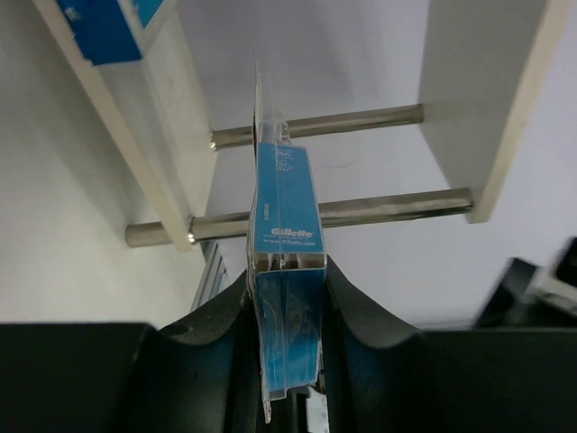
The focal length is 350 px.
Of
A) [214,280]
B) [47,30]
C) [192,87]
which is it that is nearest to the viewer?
[47,30]

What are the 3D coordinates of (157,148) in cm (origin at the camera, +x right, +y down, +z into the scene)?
(-11.3, -5.7, 29.2)

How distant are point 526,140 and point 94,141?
594 millimetres

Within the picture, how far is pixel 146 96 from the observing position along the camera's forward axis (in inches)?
11.11

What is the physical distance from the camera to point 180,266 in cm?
48.0

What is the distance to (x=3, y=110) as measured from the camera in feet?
0.72

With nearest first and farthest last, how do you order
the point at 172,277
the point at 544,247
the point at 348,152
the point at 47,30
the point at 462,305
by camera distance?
the point at 47,30, the point at 172,277, the point at 348,152, the point at 544,247, the point at 462,305

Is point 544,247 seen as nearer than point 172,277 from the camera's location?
No

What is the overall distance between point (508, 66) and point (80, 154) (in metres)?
0.33

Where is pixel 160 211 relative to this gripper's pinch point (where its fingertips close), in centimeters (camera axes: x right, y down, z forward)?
(-11.5, -2.4, 16.1)

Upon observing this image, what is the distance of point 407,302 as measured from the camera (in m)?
0.75

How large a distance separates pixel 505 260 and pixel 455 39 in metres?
0.52

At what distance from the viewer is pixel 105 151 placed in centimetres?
32.6

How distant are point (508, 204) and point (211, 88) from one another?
53.0 cm

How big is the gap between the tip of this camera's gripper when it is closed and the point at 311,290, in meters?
0.04

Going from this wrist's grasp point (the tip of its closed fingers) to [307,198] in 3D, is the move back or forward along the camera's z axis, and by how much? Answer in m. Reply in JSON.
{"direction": "back", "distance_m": 0.018}

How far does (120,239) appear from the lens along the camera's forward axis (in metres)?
0.34

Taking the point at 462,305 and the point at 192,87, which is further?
the point at 462,305

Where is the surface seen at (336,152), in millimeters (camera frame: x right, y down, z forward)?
(68, -105, 563)

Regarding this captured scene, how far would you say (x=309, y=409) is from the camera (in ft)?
1.27

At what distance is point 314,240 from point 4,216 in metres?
0.21

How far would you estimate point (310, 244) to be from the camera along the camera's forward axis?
4.51 inches

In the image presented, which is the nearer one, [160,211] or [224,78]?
[160,211]

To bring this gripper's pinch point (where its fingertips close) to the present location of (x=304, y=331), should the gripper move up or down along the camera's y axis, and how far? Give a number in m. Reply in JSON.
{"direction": "down", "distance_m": 0.020}

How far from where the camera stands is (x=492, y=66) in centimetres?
26.5

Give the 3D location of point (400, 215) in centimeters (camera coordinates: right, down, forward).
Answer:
(10.0, -0.3, 33.1)

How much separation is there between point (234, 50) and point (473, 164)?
34.4 cm
